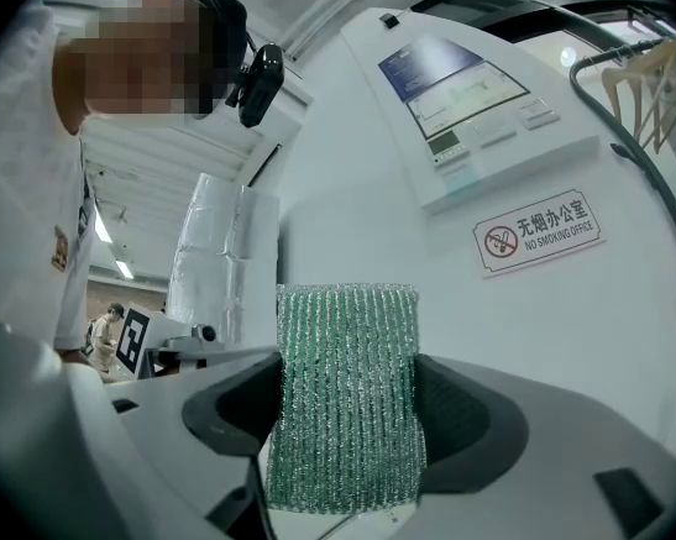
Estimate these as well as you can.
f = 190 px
- Need depth of the point at (451,203) from the camera.
A: 196 millimetres
B: 355 millimetres
- B
- What is the distance between the camera and the point at (260,298)?
A: 632 millimetres
B: 1207 millimetres
- A
- Which one is more distant from the lens: the point at (461,314) or the point at (203,185)?
A: the point at (203,185)
B: the point at (461,314)
- A
